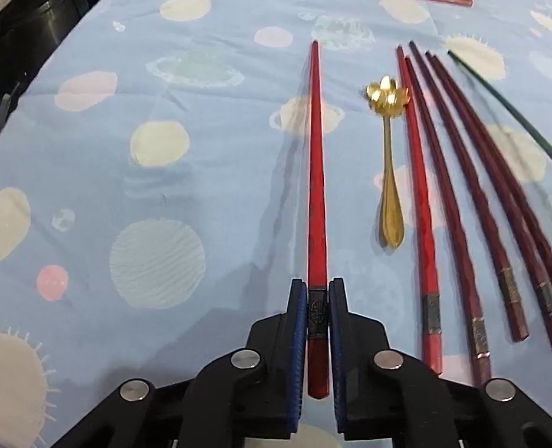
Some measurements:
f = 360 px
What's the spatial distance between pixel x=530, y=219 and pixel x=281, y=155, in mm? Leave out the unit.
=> 155
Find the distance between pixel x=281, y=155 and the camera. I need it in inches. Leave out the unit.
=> 7.7
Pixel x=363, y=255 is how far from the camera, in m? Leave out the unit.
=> 0.169
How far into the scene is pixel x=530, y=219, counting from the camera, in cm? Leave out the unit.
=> 18.0
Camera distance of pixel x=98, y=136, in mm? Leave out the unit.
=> 195
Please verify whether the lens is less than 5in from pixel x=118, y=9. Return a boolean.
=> false
